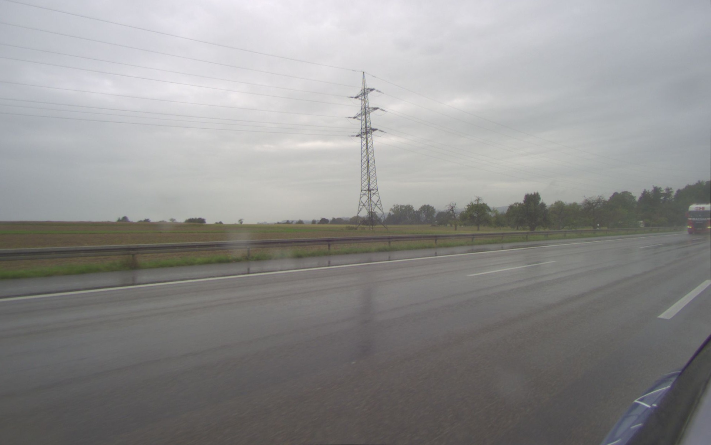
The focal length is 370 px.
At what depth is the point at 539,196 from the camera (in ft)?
225

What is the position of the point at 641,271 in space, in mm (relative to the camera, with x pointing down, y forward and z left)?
(1449, 10376, -8204)

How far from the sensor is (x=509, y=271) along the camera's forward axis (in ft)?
34.1

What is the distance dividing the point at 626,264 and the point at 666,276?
2832 millimetres

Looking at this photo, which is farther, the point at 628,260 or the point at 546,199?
the point at 546,199

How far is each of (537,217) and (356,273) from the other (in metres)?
68.5

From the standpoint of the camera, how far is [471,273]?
1010 centimetres

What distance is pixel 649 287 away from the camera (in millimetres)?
8162

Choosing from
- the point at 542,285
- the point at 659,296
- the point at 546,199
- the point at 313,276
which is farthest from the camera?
the point at 546,199

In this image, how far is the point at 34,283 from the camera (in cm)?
859

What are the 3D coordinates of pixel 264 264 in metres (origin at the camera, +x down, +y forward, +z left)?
(1.50, 12.47, 2.94)

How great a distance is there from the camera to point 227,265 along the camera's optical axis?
12044 millimetres

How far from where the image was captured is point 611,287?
818 centimetres

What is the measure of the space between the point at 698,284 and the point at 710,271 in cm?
333

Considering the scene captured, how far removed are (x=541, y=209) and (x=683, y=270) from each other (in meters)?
63.1

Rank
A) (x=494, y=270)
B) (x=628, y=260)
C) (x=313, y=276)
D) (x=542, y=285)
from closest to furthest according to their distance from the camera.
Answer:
(x=542, y=285) < (x=313, y=276) < (x=494, y=270) < (x=628, y=260)

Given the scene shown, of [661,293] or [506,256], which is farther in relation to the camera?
[506,256]

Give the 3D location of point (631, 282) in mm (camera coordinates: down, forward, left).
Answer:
(1462, 8691, -6642)

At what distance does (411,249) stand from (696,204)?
172 feet

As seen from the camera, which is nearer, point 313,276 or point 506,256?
point 313,276

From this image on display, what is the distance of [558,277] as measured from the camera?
371 inches

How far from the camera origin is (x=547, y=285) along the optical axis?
8.21 metres

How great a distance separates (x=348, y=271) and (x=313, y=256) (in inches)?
173
